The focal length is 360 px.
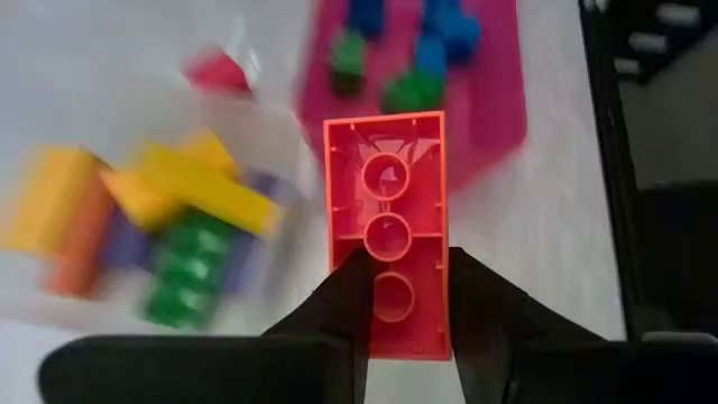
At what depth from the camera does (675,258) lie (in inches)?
9.43

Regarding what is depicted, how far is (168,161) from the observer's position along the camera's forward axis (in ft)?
0.615

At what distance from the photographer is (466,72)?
282 mm

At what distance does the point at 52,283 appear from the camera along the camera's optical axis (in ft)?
0.596

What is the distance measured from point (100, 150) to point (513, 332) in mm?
272

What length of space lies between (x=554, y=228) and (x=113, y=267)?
0.899 ft

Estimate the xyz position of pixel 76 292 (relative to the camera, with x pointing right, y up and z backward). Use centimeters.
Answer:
(-14.8, -4.5, -18.7)

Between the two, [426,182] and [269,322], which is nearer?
[426,182]

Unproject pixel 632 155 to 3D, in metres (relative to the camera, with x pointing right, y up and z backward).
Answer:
(0.199, 0.037, -0.265)

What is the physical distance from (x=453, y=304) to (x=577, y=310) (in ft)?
0.593

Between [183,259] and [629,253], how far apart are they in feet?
0.907

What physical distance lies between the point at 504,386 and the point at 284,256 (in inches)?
6.89

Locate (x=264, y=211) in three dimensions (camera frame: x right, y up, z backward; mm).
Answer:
(-50, -3, -186)

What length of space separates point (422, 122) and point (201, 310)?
0.157 meters

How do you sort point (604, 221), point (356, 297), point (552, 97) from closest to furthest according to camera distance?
point (356, 297) → point (604, 221) → point (552, 97)

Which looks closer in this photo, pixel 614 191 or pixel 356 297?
pixel 356 297

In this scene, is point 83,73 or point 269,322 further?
point 83,73

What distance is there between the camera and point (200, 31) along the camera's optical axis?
27.8 cm

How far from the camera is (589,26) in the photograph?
31.1 cm

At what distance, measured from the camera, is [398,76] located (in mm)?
222

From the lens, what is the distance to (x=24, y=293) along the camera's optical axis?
205mm

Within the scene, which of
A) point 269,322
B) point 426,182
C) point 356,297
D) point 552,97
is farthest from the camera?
point 552,97

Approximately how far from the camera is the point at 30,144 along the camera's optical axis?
236 millimetres
